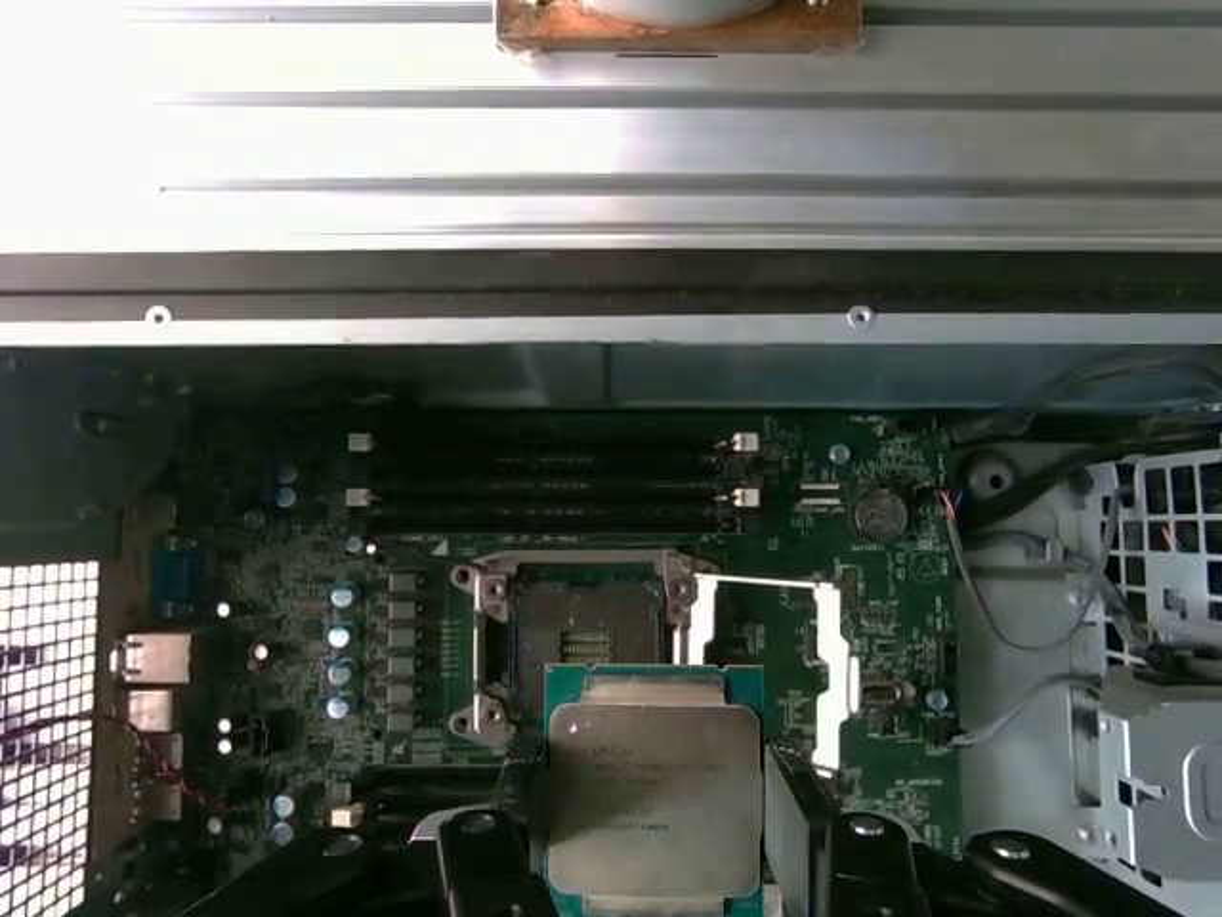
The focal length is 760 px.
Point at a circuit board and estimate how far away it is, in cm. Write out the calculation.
Pixel: (325, 520)
Endpoints: (151, 604), (954, 635)
Size in pixels = sqrt((954 - 151)^2 + (635 - 604)^2) = 804 px
Physical size: about 30.4 cm
Distance from the camera = focal length * physical size / size in pixels = 760 * 30.4 / 804 = 28.7 cm
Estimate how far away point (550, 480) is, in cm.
29.2
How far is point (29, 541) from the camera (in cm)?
22.0
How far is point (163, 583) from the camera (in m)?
0.280
